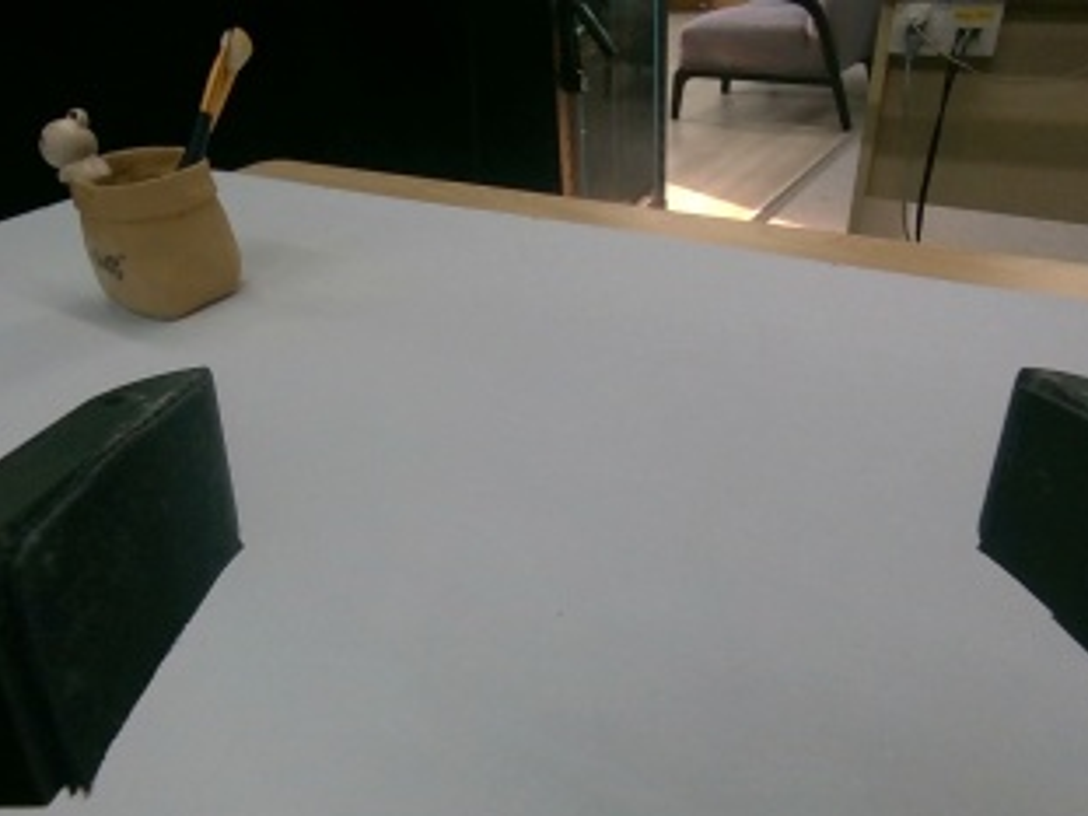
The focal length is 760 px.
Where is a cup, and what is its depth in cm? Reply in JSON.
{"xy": [152, 218], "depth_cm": 39.4}
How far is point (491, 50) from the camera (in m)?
1.52
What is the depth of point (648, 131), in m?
2.07
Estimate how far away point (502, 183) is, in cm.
167.6
